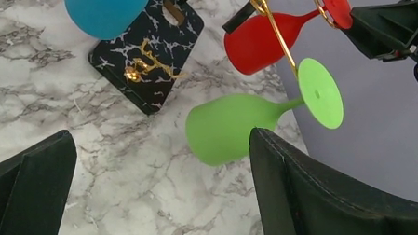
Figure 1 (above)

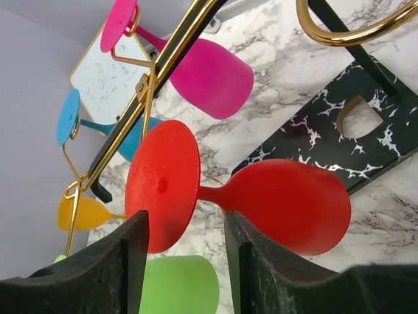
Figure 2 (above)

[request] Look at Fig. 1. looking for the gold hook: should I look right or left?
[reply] left
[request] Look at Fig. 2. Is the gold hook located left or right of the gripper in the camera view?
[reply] right
